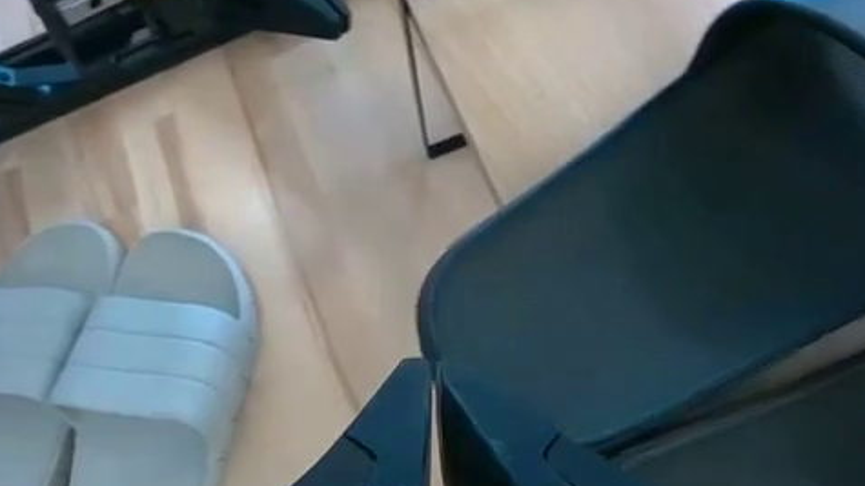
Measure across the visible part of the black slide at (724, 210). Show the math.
Actual span ≈ 10.1 cm
Edge pixels: (666, 89), (792, 350)
Apparent span = √((792 − 666)² + (350 − 89)²) = 290 px
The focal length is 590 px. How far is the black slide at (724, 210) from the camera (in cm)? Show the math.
Depth = focal length × actual span ÷ apparent span = 590 × 10.1 ÷ 290 = 20.5 cm
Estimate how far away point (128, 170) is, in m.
0.453
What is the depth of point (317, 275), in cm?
40.0
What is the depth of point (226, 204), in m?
0.430
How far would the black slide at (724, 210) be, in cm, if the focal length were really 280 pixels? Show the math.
Depth = focal length × actual span ÷ apparent span = 280 × 10.1 ÷ 290 = 9.8 cm
